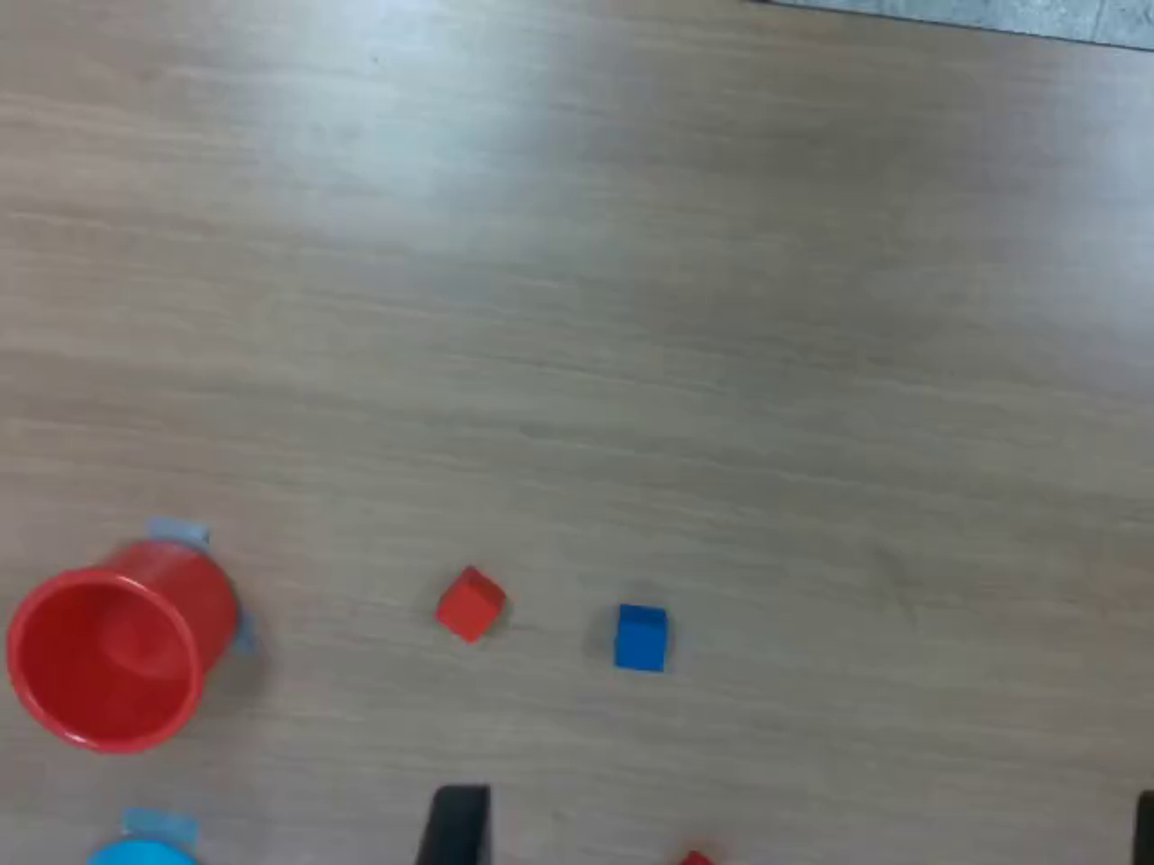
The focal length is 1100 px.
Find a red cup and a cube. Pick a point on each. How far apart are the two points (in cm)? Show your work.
Red cup: at (118, 640), depth ~ 59.9 cm
Cube: at (642, 626), depth ~ 56.6 cm
Offset in the image plane ~ 28.1 cm
Depth offset = 59.9 - 56.6 = 3.3 cm
Total distance = sqrt(offset in the image plane**2 + depth offset**2) = sqrt(28.1**2 + 3.3**2) = 28.3 cm
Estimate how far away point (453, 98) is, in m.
0.532
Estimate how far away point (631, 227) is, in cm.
54.2
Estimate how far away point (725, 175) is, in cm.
53.4
